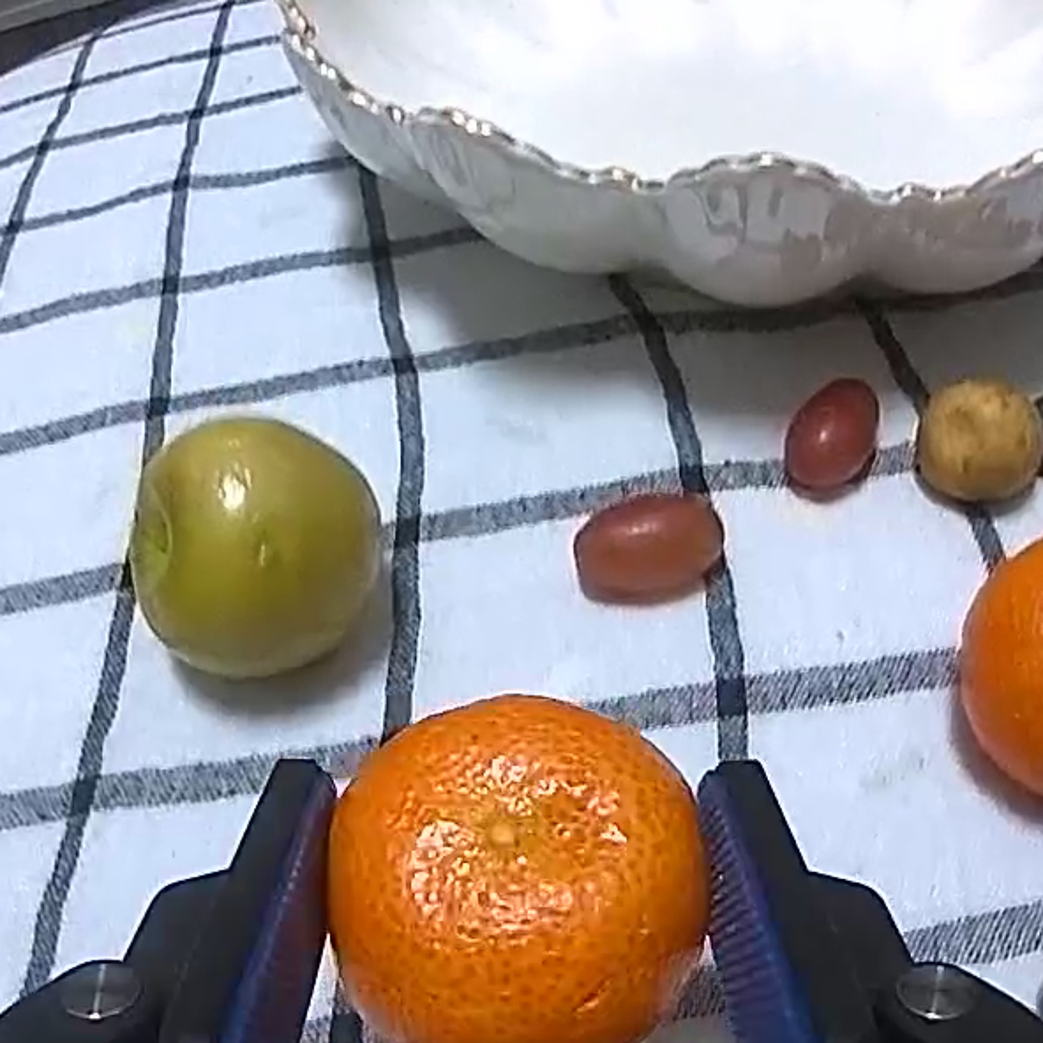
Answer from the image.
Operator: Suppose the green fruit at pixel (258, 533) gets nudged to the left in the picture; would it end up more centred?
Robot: no
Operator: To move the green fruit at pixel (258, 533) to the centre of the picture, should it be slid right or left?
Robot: right
